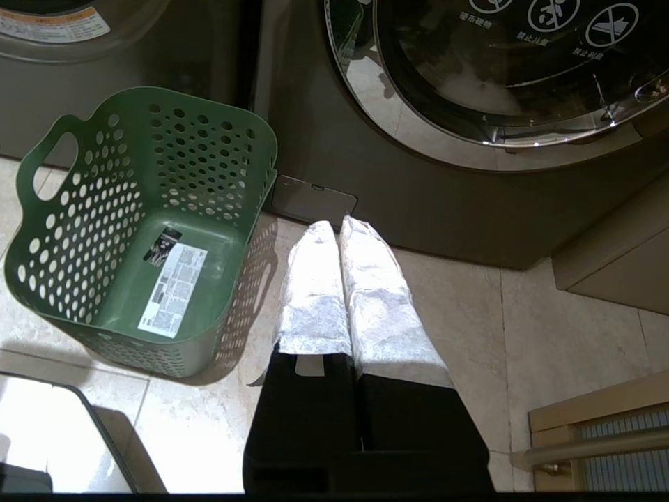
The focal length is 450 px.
Estimate the distance from the camera to pixel 520,143.
A: 40 cm
B: 202 cm
C: 69 cm
D: 118 cm
Answer:
C
Check whether the distance from the camera to pixel 52,26 exceeds 31 cm.
A: No
B: Yes
Answer:
B
As seen in the photo, which lies farther from the camera: pixel 521,74 or pixel 314,127?
A: pixel 521,74
B: pixel 314,127
Answer:
B
between pixel 159,98 and pixel 525,436 which is further from camera
A: pixel 159,98
B: pixel 525,436
Answer:
B
For this image, determine the depth of pixel 339,25.
A: 58 cm
B: 6 cm
C: 26 cm
D: 12 cm
Answer:
A
Distance between pixel 339,25 and pixel 520,143 please
A: 15 cm
B: 32 cm
Answer:
B
how far is it pixel 52,26 to pixel 525,436
A: 198 cm
B: 110 cm
Answer:
B
